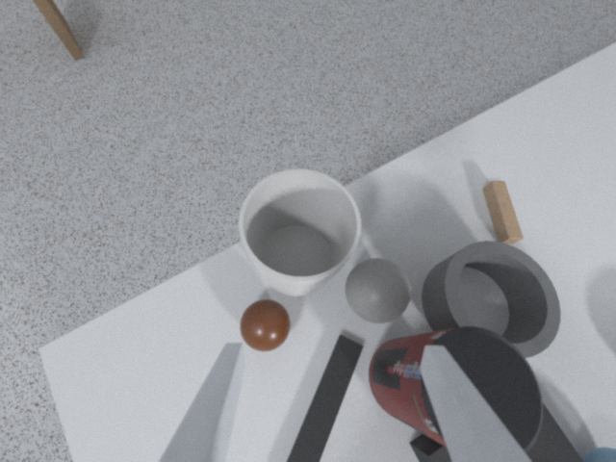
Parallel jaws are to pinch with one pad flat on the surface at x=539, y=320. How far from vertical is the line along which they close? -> 90°
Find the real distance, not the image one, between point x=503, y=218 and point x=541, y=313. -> 103 mm
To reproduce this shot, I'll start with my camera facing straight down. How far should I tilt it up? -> 23°
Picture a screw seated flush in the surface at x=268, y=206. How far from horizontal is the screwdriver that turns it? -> 4°
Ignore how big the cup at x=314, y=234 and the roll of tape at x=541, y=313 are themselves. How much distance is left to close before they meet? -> 86 mm
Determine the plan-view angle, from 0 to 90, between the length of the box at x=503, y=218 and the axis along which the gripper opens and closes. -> 87°
